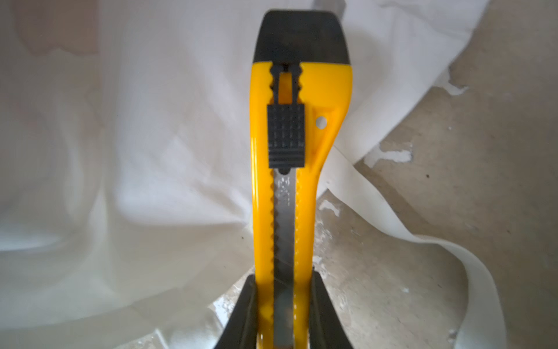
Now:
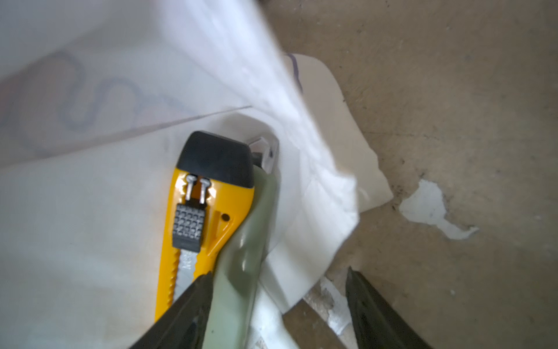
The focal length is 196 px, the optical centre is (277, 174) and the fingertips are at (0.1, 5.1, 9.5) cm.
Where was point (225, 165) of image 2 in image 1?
[314, 40]
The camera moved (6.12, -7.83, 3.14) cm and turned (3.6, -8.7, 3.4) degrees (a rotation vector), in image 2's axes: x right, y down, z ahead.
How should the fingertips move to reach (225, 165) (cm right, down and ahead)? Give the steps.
In image 1: (314, 40)
Lens distortion: small, but non-square pixels can throw off triangulation
Depth by eye ≈ 9.6 cm
Right of the camera = (x - centre x) * depth / focal length = (225 - 277) * 9.6 / 196 = -2.5 cm
Down from the camera = (y - centre y) * depth / focal length = (165 - 174) * 9.6 / 196 = -0.4 cm
From the fingertips = (right, down, depth) - fingertips = (-2.5, -0.4, 9.6) - (0.1, 5.1, 9.5) = (-2.6, -5.5, 0.1) cm
Would closing now pinch that exact spot? no
